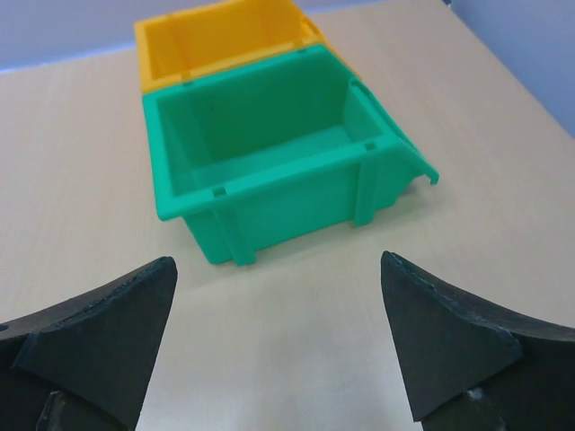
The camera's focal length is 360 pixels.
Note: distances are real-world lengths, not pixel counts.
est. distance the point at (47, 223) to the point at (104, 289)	9.7 inches
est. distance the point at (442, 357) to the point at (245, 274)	6.9 inches
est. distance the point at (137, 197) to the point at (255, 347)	6.7 inches
